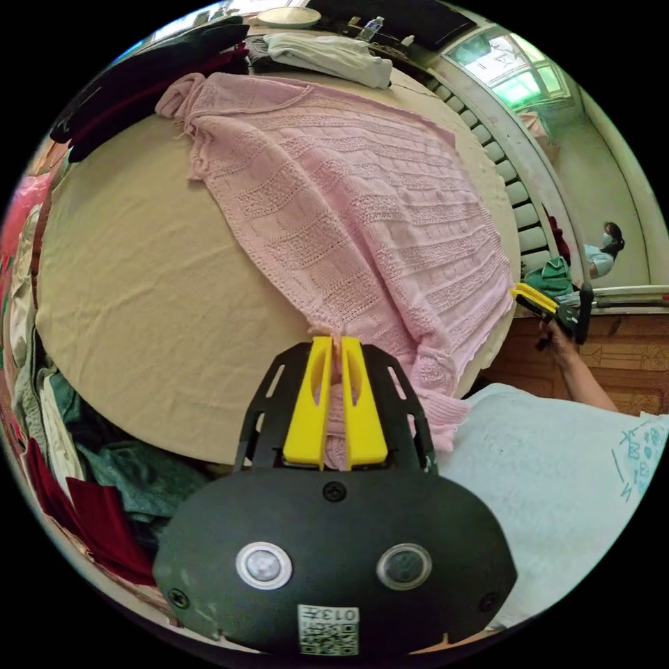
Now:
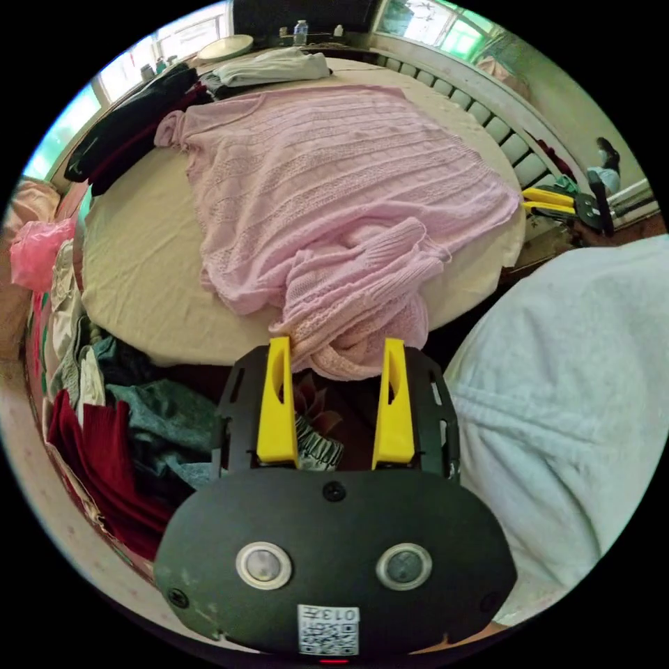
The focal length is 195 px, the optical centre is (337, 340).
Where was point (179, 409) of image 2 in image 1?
[158, 474]
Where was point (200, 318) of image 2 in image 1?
[189, 417]
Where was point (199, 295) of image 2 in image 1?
[186, 391]
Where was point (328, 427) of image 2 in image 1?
hidden
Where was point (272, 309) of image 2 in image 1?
hidden
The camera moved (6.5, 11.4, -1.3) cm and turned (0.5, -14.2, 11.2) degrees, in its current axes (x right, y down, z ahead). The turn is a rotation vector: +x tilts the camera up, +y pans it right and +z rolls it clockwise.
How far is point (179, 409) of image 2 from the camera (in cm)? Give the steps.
Match in image 1: (158, 474)
Lens distortion: too large to triangulate
Depth ≈ 19.6 cm
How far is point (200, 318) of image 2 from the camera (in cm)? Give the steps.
Match in image 1: (189, 417)
Lens distortion: too large to triangulate
Depth ≈ 17.6 cm
